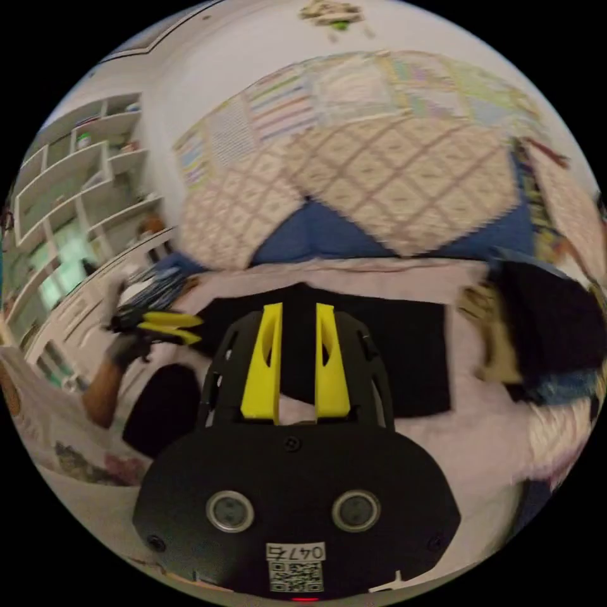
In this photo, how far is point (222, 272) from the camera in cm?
99.6

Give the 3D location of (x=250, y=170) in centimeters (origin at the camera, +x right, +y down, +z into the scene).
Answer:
(-27.6, -69.0, 72.6)

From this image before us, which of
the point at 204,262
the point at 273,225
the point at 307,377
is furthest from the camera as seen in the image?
the point at 204,262

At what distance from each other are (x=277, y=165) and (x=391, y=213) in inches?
22.34

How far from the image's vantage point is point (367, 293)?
1.674 ft

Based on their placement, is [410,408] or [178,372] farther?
[178,372]

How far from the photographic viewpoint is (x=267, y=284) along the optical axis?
70.7cm

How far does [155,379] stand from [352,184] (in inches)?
35.01

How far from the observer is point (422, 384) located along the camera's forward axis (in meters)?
0.249

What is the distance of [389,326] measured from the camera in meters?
0.368

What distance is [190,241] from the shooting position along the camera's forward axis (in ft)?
3.381

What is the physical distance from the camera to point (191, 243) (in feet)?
3.362

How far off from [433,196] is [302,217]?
21.54 inches

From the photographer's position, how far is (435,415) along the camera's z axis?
0.212m

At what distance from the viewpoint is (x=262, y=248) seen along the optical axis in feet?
2.704

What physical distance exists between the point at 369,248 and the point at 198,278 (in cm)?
97.6

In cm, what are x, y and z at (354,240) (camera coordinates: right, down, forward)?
(19.2, -25.5, 64.6)

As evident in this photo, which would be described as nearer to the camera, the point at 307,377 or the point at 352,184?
the point at 307,377

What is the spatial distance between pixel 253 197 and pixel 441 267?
0.864m

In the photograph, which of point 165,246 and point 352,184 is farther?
point 165,246

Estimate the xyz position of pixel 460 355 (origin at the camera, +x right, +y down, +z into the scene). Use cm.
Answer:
(31.8, 9.9, 27.2)

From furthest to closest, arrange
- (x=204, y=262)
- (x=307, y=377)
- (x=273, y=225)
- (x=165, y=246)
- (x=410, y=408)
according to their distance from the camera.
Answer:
(x=165, y=246) > (x=204, y=262) > (x=273, y=225) > (x=307, y=377) > (x=410, y=408)

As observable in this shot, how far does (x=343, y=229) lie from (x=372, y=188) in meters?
0.197
